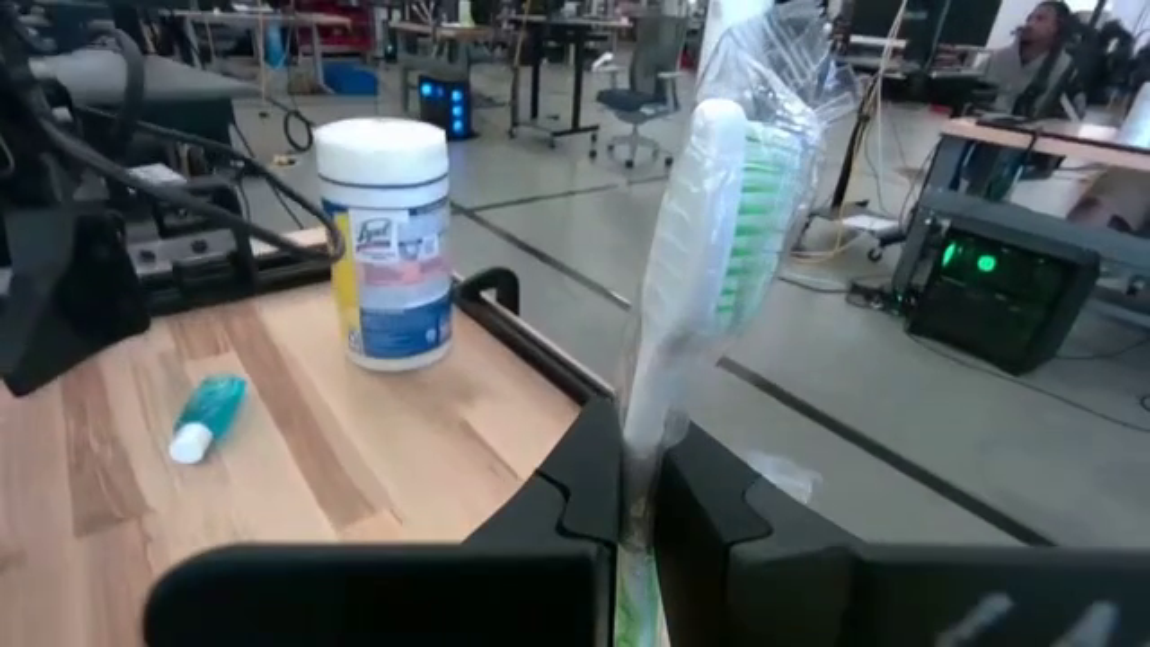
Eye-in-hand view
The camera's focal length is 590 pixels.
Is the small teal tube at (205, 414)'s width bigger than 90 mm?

no

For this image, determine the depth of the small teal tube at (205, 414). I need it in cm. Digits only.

45.5

